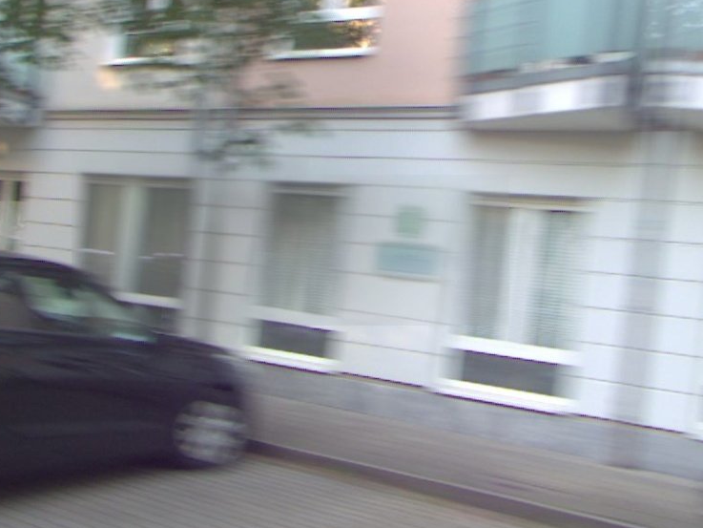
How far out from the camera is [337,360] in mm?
10389

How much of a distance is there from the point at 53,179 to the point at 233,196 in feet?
11.3

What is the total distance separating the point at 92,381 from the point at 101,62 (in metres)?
8.21

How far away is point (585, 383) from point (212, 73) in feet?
14.1

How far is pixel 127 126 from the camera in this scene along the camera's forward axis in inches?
507

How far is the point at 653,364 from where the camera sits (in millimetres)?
8241

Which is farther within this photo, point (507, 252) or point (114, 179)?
point (114, 179)

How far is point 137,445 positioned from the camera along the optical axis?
6.42 metres

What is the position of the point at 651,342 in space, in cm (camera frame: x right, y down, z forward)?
(271, 68, 826)

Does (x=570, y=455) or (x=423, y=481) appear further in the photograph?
(x=570, y=455)

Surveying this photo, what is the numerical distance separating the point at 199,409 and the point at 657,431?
404cm

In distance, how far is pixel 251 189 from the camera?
11.4m

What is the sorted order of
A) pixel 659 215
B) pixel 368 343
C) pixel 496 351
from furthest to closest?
pixel 368 343
pixel 496 351
pixel 659 215

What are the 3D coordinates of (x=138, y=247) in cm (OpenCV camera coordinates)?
(-276, -19, 1285)

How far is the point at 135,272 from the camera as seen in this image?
12853 mm

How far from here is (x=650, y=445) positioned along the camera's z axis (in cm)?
812

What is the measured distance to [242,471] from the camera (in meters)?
7.25

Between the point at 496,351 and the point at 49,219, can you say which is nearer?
the point at 496,351

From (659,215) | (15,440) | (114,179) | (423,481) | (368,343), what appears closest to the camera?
(15,440)

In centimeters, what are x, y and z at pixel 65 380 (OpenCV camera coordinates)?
(-172, 69, 590)

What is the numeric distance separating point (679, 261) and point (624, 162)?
1.04 meters

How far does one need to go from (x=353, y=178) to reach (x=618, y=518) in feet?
17.8

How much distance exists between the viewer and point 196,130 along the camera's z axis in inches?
471
